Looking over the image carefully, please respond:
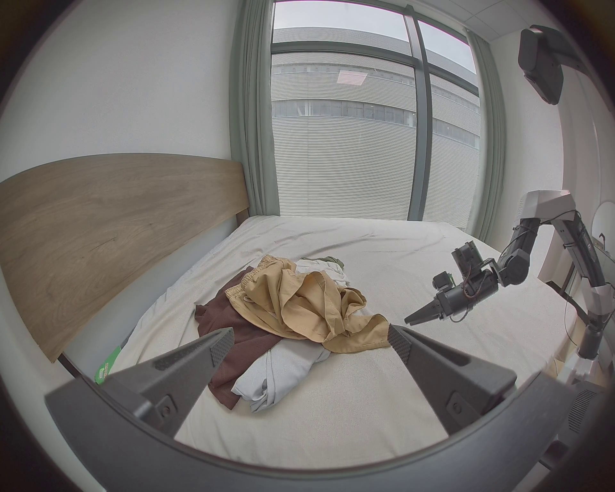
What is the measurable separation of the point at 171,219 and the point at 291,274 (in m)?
0.552

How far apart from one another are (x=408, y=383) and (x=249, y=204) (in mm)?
1488

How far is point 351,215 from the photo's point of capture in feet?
5.008

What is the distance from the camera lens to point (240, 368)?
0.246 metres

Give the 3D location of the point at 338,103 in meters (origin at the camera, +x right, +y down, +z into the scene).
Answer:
(0.272, -1.241, 1.156)

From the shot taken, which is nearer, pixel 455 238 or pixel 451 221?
pixel 455 238

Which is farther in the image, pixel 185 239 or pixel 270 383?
pixel 185 239

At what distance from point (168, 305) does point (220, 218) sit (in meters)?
0.641

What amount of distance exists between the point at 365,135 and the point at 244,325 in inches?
63.73

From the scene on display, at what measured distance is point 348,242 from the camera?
888mm

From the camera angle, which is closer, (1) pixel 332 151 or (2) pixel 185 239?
(2) pixel 185 239

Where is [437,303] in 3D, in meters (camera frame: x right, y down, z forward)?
(0.241, 0.107, 0.250)

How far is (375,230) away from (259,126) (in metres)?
1.173

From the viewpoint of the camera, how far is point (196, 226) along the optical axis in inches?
27.73

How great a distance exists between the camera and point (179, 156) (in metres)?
0.567

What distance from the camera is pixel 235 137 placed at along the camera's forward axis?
45.21 inches

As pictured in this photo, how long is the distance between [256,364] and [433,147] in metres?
1.920

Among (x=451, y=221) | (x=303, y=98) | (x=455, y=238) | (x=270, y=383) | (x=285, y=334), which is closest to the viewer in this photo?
(x=270, y=383)

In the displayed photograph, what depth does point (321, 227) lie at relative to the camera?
44.61 inches

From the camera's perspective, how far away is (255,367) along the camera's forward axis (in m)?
0.251

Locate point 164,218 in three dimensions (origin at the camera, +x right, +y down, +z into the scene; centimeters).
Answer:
(-54.6, -10.5, 50.6)

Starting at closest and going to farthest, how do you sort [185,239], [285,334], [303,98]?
[285,334]
[185,239]
[303,98]

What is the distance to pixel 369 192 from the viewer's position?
1450mm
